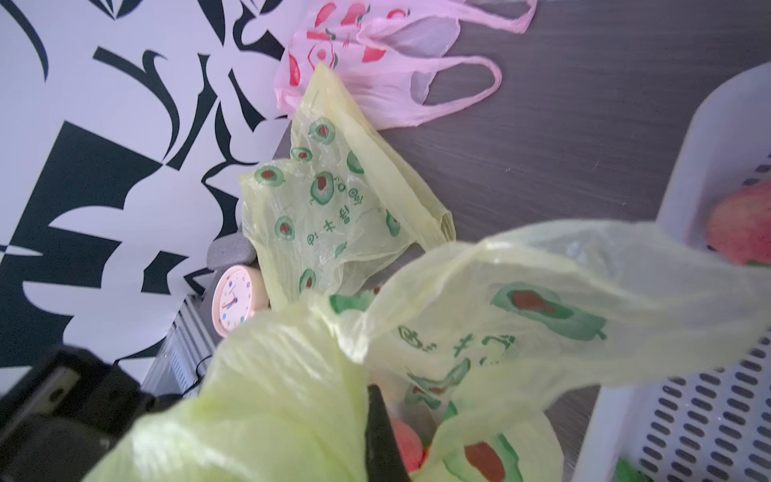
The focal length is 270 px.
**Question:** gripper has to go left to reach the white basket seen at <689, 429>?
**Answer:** No

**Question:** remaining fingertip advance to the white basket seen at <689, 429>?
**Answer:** 6.3 centimeters

